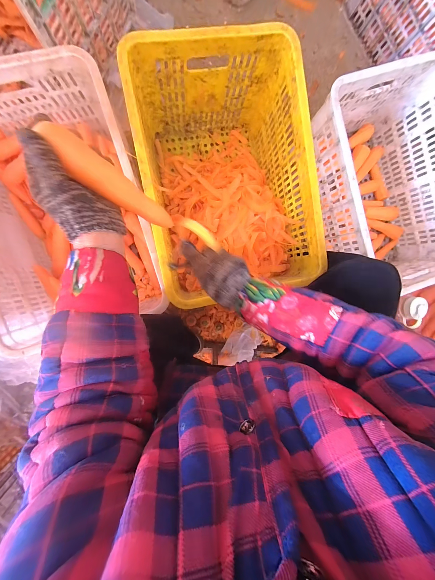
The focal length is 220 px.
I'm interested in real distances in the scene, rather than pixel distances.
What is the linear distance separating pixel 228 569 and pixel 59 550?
10.4 centimetres

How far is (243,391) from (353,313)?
0.546 feet

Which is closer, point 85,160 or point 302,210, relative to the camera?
point 85,160

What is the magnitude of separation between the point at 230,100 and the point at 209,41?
0.17m

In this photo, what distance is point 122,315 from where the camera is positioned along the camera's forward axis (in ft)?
0.83

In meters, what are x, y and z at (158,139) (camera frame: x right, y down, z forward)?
(-0.185, -0.472, 0.683)

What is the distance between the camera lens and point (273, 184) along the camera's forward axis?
64.2 cm

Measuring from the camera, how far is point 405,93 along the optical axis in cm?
60.0

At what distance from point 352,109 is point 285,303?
65.3cm

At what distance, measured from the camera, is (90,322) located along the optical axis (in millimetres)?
228

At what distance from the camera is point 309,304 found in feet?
0.98

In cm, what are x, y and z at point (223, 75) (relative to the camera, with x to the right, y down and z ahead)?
(1.5, -50.2, 50.9)

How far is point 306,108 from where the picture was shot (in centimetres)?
45.1

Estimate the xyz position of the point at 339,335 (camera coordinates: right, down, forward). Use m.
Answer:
(0.149, 0.055, 0.266)

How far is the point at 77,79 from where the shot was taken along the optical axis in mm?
431

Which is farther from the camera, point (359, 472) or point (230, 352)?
point (230, 352)

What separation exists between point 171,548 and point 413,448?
15.3 cm

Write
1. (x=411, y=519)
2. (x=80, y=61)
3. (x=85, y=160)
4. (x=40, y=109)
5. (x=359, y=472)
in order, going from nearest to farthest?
(x=411, y=519) → (x=359, y=472) → (x=85, y=160) → (x=80, y=61) → (x=40, y=109)

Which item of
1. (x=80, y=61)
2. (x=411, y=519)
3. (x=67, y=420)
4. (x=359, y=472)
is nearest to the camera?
(x=411, y=519)

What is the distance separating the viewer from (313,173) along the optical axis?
46.1cm

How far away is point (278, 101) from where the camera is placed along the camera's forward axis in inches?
20.82

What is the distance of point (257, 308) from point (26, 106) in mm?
656

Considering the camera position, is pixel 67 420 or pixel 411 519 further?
pixel 67 420
